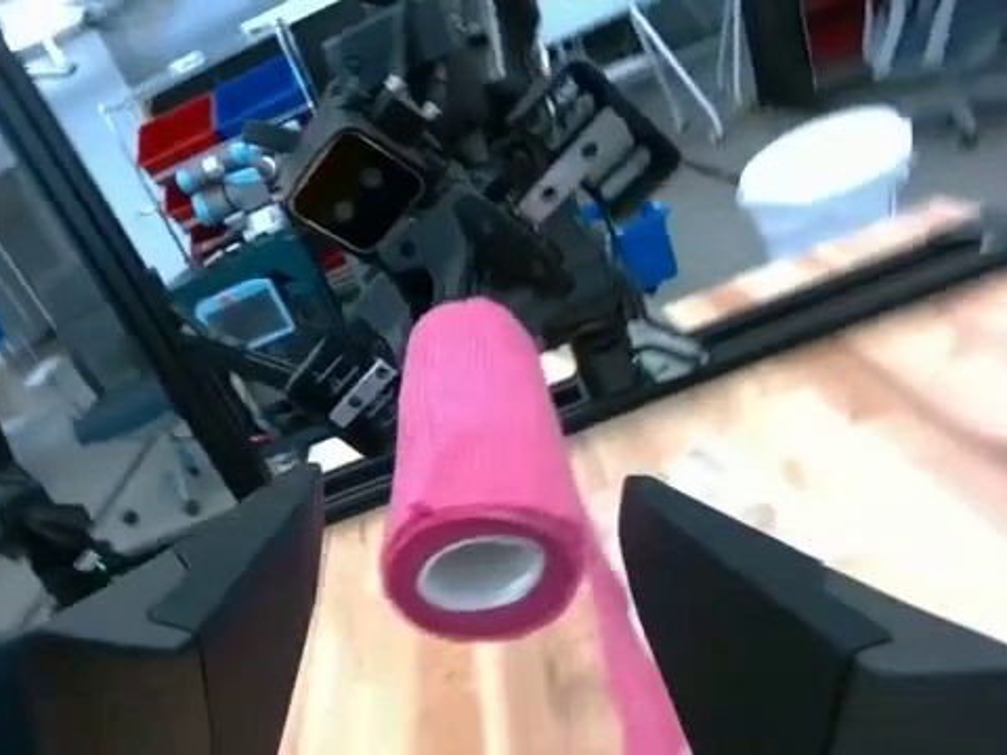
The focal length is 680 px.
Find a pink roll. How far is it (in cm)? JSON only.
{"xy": [489, 554], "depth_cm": 12.5}
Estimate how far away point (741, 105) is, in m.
4.03
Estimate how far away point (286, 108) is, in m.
3.64
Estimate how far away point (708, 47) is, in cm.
407.7
